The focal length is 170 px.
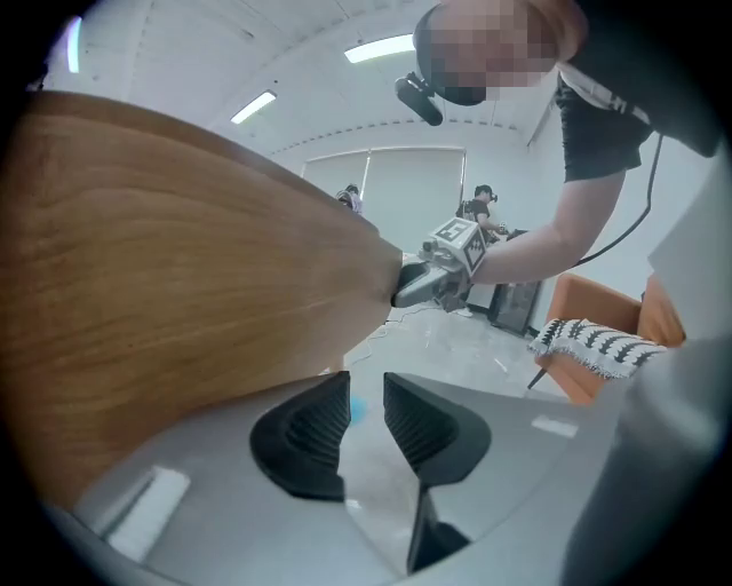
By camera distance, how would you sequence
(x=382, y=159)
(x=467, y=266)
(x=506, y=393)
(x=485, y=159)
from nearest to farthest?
(x=467, y=266) → (x=506, y=393) → (x=485, y=159) → (x=382, y=159)

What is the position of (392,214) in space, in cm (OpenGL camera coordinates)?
(48.9, 129.9, -280.6)

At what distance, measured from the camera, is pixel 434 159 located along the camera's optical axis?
240.6cm

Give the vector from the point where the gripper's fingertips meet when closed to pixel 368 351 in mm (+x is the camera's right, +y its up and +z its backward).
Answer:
(13, -241, -680)

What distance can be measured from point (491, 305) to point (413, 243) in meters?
1.498

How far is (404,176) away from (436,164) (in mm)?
590

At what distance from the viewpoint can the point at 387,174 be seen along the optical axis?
2.767 metres

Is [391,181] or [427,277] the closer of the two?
[427,277]

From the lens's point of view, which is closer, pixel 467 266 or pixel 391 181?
pixel 467 266

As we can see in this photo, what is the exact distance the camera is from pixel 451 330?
1306 millimetres

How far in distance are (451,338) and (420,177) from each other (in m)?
2.667

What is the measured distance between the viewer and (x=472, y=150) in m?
2.059

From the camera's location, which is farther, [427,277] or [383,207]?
[383,207]

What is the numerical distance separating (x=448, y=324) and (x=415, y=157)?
2.854m

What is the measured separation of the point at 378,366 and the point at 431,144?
3.449 meters

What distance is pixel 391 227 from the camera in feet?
9.302

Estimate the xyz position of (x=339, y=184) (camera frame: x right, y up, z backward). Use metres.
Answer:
(-0.511, 2.132, -3.161)

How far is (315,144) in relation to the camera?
10.356 ft

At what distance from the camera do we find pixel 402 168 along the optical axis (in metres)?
2.650

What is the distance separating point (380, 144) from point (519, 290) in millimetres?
3290

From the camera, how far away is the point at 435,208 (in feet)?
8.243

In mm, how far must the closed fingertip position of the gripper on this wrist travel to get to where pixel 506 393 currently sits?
858

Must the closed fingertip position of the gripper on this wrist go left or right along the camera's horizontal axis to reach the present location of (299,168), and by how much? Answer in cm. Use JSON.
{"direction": "left", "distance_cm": 151.7}

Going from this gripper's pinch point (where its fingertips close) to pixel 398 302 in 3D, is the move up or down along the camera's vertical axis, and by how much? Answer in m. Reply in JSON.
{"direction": "up", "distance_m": 0.034}

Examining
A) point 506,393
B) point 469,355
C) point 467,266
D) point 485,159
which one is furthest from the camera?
point 485,159

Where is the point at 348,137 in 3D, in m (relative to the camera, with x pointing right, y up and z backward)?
(-0.332, 3.143, -2.871)

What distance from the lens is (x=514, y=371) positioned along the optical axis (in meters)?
0.740
